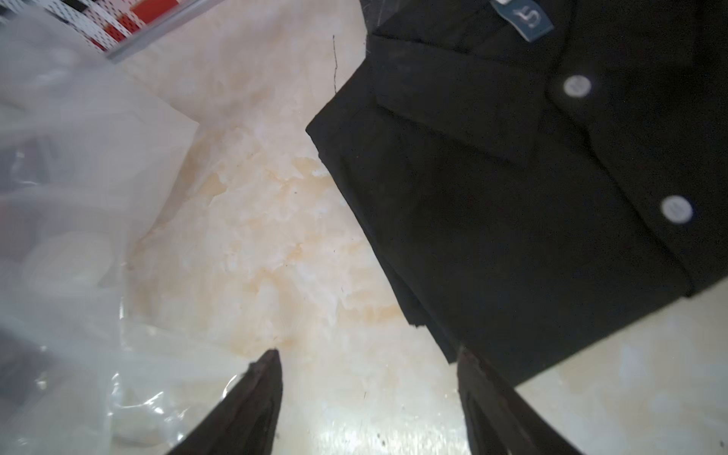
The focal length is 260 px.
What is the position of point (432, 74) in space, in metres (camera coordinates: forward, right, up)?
(0.167, 0.044, 0.092)

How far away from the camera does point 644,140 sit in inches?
5.07

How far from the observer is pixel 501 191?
6.14 inches

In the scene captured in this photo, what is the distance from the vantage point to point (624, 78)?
134 mm

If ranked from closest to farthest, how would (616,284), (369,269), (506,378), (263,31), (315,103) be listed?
(616,284)
(506,378)
(369,269)
(315,103)
(263,31)

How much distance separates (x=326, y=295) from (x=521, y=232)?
0.147 metres

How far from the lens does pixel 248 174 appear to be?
253 mm

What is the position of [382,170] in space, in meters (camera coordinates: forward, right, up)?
(0.185, 0.013, 0.036)

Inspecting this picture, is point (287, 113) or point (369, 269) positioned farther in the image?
point (287, 113)

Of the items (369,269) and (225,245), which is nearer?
(369,269)

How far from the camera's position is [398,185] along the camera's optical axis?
181 mm

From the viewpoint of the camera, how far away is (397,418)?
0.184 m

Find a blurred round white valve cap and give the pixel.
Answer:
[71, 259]

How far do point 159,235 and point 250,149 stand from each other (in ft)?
0.476

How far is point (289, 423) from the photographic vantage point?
21.1 centimetres

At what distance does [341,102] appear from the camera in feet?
0.657

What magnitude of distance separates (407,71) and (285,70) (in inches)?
5.53
